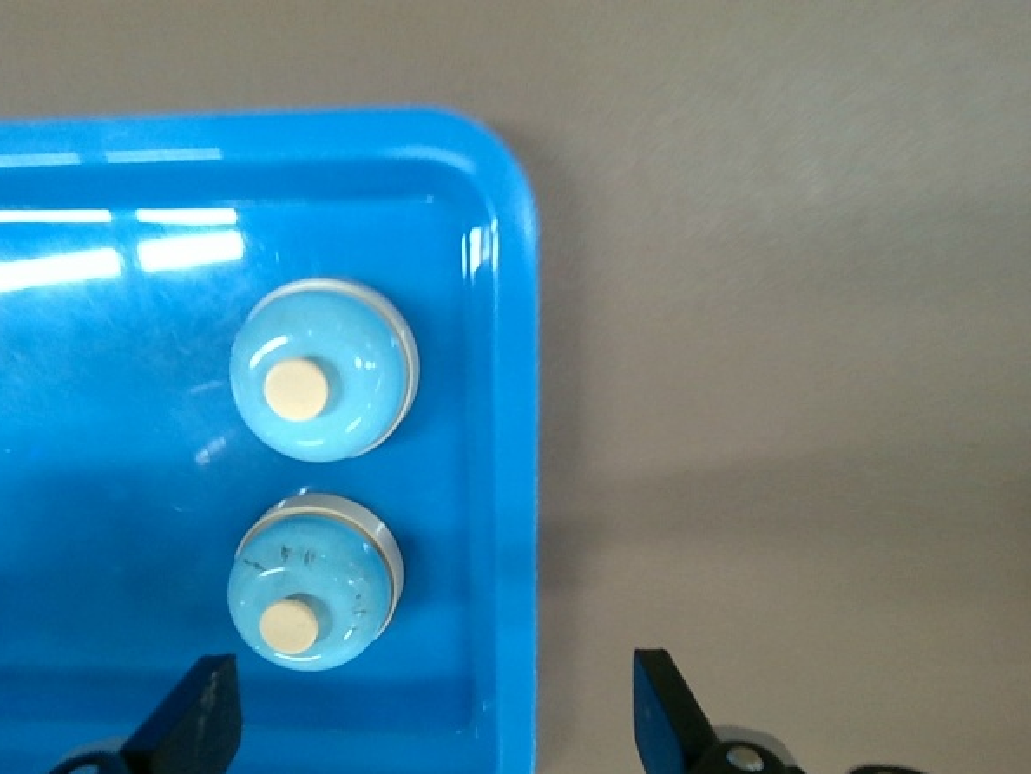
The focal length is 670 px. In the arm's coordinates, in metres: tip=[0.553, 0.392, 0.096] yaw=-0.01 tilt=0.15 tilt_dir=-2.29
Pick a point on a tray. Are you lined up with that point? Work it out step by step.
Tray: pixel (99, 255)
Spot straight below the gripper: (472, 523)
Gap right in the image ≈ -0.136 m
Gap up in the image ≈ 0.099 m
Image right, in the arm's axes = (cos(yaw), sin(yaw)) = (cos(-0.01), sin(-0.01)) = (1.000, -0.010)
Image up, in the arm's axes = (-sin(yaw), cos(yaw)) = (0.010, 1.000)
Move = gap right × image right + gap up × image up = -0.136 × (1.000, -0.010) + 0.099 × (0.010, 1.000) = (-0.135, 0.100) m
Goal = tip + move = (0.553, 0.392) + (-0.135, 0.100) = (0.418, 0.492) m
Length of the move = √((-0.135)² + 0.100²) = 0.168 m
Lined up (within 0.02 m)? 0.168 ≥ 0.02, so no
